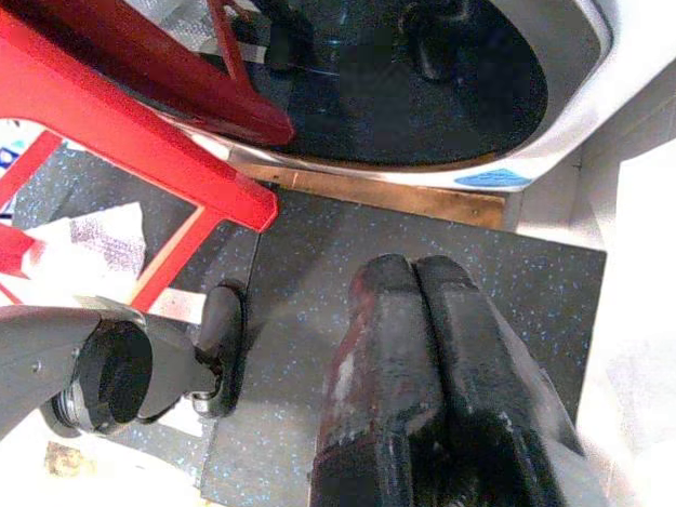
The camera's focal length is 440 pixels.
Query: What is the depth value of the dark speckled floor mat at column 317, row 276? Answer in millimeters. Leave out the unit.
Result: 645
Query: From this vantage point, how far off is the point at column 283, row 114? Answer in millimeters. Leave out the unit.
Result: 594
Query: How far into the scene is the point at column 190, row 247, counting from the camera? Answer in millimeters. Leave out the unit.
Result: 549
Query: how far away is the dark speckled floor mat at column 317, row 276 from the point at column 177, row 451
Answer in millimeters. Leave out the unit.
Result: 343
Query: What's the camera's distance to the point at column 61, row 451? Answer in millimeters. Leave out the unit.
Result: 713
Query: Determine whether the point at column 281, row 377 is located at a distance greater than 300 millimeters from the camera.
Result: yes
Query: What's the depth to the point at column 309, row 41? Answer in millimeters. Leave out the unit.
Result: 596
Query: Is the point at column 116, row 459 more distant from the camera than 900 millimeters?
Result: no
